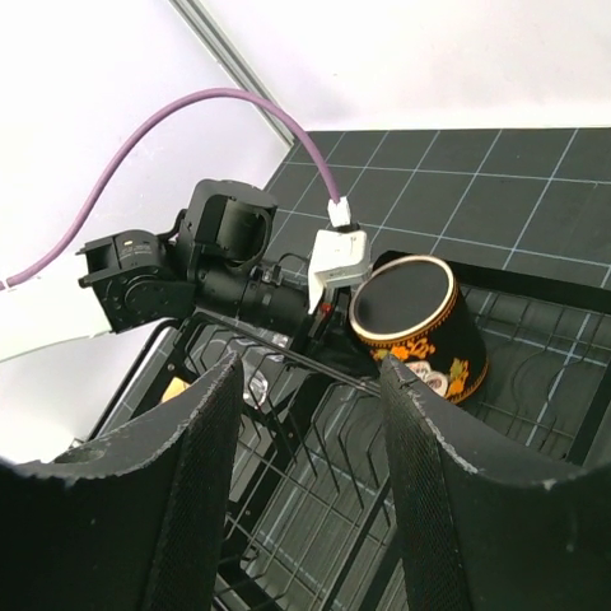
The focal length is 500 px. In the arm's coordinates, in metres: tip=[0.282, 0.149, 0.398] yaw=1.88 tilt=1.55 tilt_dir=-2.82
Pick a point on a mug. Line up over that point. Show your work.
Mug: at (420, 325)
Where the gripper would land: (563, 576)
Offset right in the picture ≈ -0.037 m
Offset up in the picture ≈ 0.167 m
Picture right, in the arm's axes = (cos(yaw), sin(yaw)) = (cos(1.88), sin(1.88)) = (-0.304, 0.953)
Picture up, in the arm's axes = (-sin(yaw), cos(yaw)) = (-0.953, -0.304)
Move = offset right × picture right + offset up × picture up = -0.037 × (-0.304, 0.953) + 0.167 × (-0.953, -0.304) = (-0.148, -0.086) m
Target = tip + move = (0.282, 0.149) + (-0.148, -0.086) = (0.134, 0.063) m
Length of the move = √((-0.148)² + (-0.086)²) = 0.171 m
Lined up already (within 0.02 m)? 0.171 ≥ 0.02, so no
